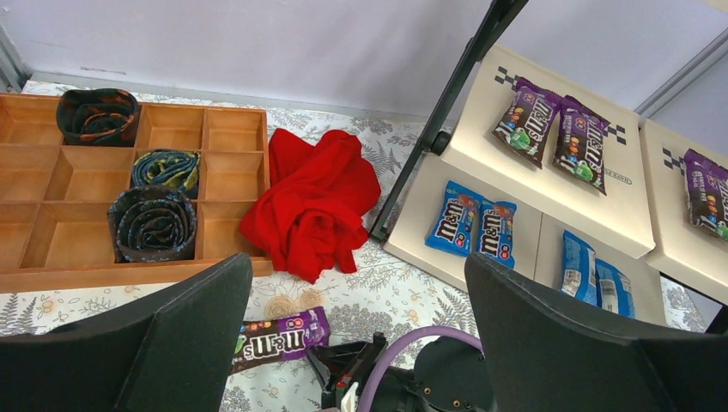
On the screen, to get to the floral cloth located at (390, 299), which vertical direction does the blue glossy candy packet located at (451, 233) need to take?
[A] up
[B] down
B
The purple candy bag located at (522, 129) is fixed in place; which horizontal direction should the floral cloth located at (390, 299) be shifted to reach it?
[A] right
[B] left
A
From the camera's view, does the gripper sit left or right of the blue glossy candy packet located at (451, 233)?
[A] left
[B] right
A
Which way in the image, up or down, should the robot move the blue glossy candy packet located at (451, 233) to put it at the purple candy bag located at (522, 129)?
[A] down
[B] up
B
